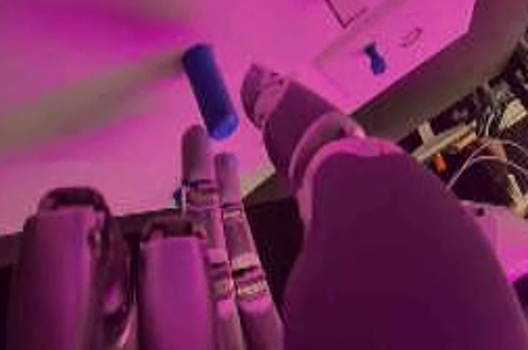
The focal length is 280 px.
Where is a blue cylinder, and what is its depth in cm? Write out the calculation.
Location: (203, 73)
Edge pixels: (193, 46), (227, 135)
Span in pixels = √((227 - 193)² + (135 - 46)²) = 95 px
Physical span ≈ 4.5 cm
Distance from the camera = focal length × physical span / span in pixels = 280 × 4.5 / 95 = 13.3 cm
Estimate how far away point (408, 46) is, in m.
0.245
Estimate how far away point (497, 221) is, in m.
0.391
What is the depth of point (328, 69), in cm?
22.1
